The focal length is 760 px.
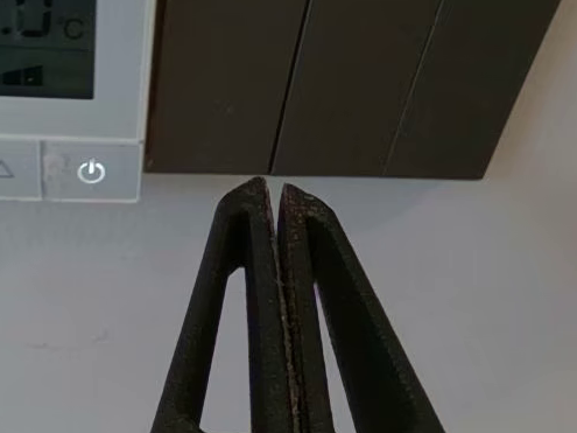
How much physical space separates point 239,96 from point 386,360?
0.272ft

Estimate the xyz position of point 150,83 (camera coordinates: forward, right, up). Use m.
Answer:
(0.156, -0.029, 0.028)

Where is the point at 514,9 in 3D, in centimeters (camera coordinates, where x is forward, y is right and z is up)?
(16.5, 4.7, 4.3)

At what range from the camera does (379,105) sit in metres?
0.171

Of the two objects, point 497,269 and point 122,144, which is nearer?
point 122,144

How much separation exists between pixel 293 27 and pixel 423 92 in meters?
0.035

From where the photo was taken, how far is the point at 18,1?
13.2cm

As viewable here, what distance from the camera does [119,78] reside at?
145mm

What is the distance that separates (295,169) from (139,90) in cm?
4.5

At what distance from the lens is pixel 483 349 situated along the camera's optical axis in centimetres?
24.6

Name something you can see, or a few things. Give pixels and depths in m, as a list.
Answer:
- lit power button (92, 173): 0.155 m

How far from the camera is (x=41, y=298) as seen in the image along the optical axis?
192mm

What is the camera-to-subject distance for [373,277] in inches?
8.46

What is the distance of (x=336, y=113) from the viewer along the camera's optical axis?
17.0cm

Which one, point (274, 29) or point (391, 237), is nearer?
point (274, 29)

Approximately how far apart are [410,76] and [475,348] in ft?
0.362

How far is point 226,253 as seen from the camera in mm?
115
